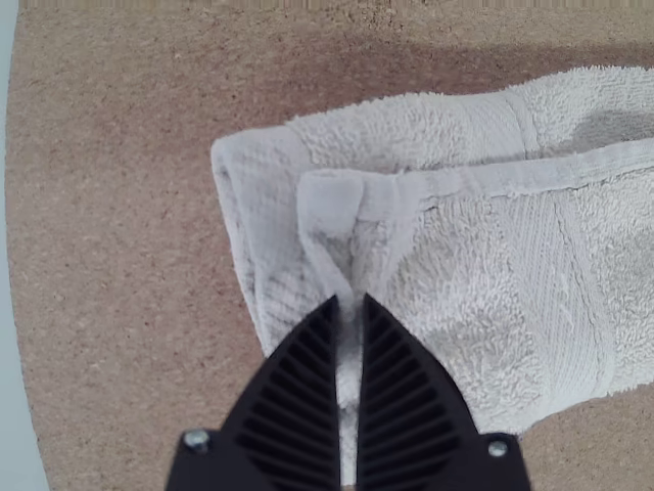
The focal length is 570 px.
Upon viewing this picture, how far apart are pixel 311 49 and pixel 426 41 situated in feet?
0.124

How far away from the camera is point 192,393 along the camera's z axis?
0.511 feet

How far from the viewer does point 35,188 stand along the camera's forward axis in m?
0.153

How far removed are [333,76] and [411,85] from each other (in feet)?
0.080

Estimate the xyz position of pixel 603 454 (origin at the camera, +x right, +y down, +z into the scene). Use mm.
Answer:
(91, 72, 174)

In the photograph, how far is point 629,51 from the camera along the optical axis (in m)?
0.184

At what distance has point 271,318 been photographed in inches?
5.50

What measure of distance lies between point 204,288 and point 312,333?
0.176 ft

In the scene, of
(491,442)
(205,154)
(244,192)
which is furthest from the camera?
(205,154)

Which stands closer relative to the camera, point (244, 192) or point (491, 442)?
point (491, 442)

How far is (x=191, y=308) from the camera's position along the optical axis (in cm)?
15.7

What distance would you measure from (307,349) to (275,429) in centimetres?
2.2

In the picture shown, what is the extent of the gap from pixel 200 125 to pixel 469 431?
118 mm

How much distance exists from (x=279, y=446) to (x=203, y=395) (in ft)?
0.232

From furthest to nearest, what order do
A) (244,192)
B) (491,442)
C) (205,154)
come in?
(205,154) > (244,192) > (491,442)

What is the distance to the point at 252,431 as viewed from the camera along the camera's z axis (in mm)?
94

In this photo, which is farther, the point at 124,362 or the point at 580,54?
the point at 580,54

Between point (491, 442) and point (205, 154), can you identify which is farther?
point (205, 154)

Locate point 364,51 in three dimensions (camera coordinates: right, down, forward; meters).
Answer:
(0.004, -0.064, 0.168)

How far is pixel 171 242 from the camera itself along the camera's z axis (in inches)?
6.19

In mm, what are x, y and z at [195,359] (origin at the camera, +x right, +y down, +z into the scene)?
(-46, 30, 156)

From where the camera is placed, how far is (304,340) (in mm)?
116

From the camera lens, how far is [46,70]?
0.155m
